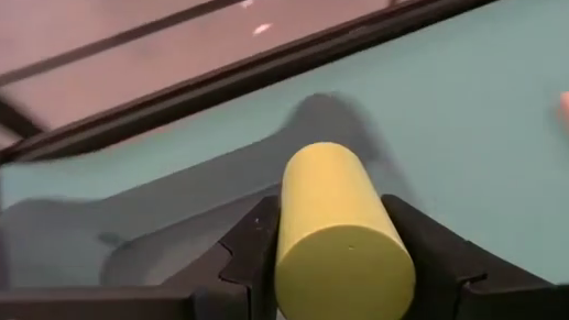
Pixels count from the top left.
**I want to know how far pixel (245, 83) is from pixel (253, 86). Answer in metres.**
0.007 m

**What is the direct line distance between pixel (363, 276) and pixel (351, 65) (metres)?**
~0.245 m

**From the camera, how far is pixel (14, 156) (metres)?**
Maybe 0.286 m.

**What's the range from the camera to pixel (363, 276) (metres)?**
0.075 m.

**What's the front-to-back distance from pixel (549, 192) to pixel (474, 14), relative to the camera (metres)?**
Approximately 0.068 m.

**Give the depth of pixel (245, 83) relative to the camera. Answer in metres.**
Looks like 0.290 m.

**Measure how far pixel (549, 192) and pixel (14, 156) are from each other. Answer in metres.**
approx 0.395 m

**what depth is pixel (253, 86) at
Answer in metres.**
0.293 m, roughly.

